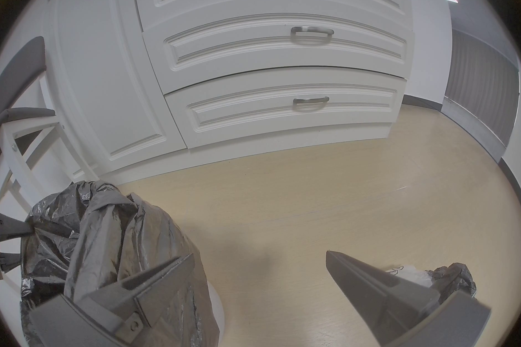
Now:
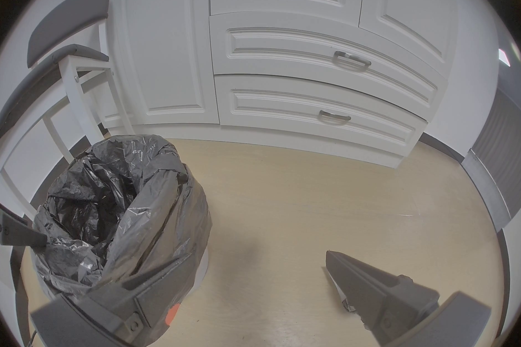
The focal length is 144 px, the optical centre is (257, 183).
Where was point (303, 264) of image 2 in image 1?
[332, 284]
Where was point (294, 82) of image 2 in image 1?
[254, 76]
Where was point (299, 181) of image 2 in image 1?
[295, 185]
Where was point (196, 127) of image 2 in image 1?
[164, 158]
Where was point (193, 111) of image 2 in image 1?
[154, 142]
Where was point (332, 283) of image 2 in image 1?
hidden
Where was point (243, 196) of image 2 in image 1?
[236, 224]
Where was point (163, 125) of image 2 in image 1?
[130, 166]
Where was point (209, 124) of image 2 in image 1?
[176, 152]
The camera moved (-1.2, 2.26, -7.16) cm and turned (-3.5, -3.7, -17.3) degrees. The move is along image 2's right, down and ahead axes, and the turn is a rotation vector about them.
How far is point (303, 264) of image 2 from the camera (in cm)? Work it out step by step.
Same point in image 1: (332, 284)
Lens distortion: too large to triangulate
Depth ≈ 28.0 cm
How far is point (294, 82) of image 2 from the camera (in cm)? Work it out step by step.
Same point in image 1: (254, 76)
Lens distortion: too large to triangulate
Depth ≈ 36.3 cm
